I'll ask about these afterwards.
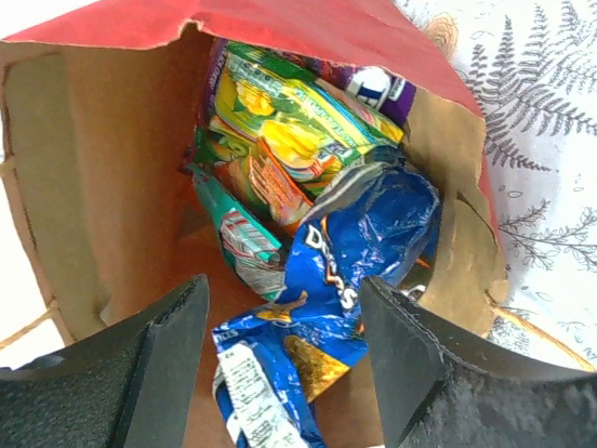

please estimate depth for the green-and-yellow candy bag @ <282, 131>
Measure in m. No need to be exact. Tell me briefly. The green-and-yellow candy bag @ <282, 131> sits 0.32 m from the camera.
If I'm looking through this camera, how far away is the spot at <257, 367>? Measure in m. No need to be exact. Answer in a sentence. From where the picture was taken, the spot at <257, 367> is about 0.27 m away.
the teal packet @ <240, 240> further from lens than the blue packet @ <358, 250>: Yes
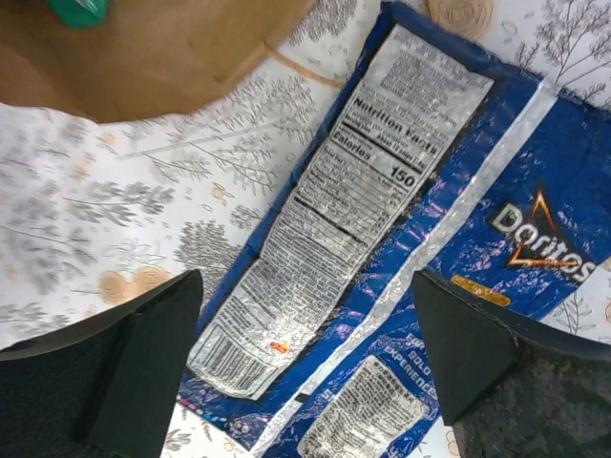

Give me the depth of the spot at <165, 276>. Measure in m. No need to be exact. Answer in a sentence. Relative to the camera, the spot at <165, 276> sits at a depth of 0.30 m.
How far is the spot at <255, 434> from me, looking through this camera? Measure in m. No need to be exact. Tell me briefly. The camera depth at the spot at <255, 434> is 0.28 m.
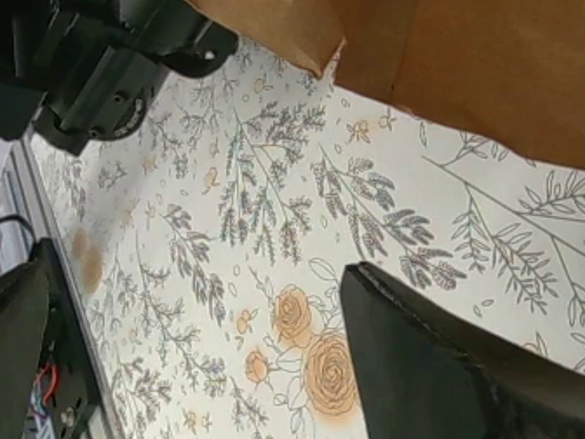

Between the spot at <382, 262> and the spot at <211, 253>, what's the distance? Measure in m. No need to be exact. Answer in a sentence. The vector from the spot at <382, 262> to the spot at <211, 253> has a length of 0.14 m.
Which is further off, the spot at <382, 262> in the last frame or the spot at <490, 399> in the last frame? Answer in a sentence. Of the spot at <382, 262> in the last frame and the spot at <490, 399> in the last frame, the more remote from the camera is the spot at <382, 262> in the last frame.
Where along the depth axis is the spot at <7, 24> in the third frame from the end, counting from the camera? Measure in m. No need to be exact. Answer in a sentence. In camera coordinates, the spot at <7, 24> in the third frame from the end has a depth of 0.44 m.
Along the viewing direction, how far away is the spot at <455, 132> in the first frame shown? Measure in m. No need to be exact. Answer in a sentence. From where the picture was taken, the spot at <455, 132> in the first frame shown is about 0.21 m away.
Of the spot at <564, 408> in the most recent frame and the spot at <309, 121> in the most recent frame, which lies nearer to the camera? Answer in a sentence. Weighing the spot at <564, 408> in the most recent frame against the spot at <309, 121> in the most recent frame for camera distance, the nearer is the spot at <564, 408> in the most recent frame.
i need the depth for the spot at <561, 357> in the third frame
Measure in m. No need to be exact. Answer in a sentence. Along the camera's viewing axis, the spot at <561, 357> in the third frame is 0.25 m out.
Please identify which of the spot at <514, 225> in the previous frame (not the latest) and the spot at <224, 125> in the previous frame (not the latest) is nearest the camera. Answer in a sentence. Between the spot at <514, 225> in the previous frame (not the latest) and the spot at <224, 125> in the previous frame (not the latest), the one closer to the camera is the spot at <514, 225> in the previous frame (not the latest).
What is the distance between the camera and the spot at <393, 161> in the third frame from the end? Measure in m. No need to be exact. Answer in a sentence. Along the camera's viewing axis, the spot at <393, 161> in the third frame from the end is 0.25 m out.
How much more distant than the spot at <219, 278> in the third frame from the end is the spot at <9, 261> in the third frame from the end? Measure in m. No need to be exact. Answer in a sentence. The spot at <9, 261> in the third frame from the end is more remote from the camera than the spot at <219, 278> in the third frame from the end by 0.28 m.
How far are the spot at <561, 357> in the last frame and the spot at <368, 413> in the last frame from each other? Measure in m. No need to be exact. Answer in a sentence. The spot at <561, 357> in the last frame and the spot at <368, 413> in the last frame sit about 0.14 m from each other.
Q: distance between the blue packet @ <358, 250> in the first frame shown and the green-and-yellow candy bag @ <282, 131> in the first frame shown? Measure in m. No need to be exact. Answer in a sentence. The direct distance between the blue packet @ <358, 250> in the first frame shown and the green-and-yellow candy bag @ <282, 131> in the first frame shown works out to 0.14 m.
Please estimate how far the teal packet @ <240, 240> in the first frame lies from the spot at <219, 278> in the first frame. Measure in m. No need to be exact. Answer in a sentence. Between the teal packet @ <240, 240> in the first frame and the spot at <219, 278> in the first frame, the distance is 0.12 m.
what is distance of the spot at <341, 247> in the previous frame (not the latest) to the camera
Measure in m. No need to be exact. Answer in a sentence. The spot at <341, 247> in the previous frame (not the latest) is at a depth of 0.23 m.
